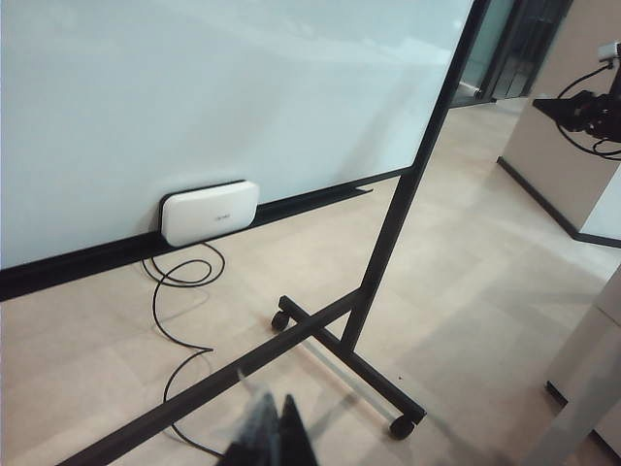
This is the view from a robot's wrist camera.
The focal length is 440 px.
The distance from the camera to pixel (207, 291) is 145.7 cm.
Measured from the camera, pixel (51, 115) is 36.5 cm away.
Of pixel (473, 252) and pixel (601, 378), the camera is farther from pixel (473, 252).
Pixel (51, 115) and pixel (393, 445) are 107.3 cm apart.
